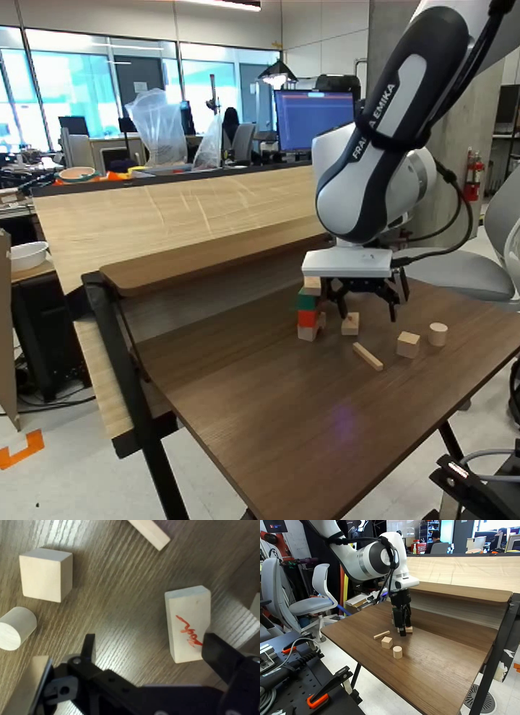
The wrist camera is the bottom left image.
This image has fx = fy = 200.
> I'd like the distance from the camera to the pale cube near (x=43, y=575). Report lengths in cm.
13.3 cm
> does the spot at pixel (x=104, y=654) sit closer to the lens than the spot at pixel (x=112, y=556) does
no
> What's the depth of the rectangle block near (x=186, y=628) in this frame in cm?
15.4 cm
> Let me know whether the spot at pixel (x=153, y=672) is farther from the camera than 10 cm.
yes
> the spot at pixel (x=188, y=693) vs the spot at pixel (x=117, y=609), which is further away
the spot at pixel (x=117, y=609)
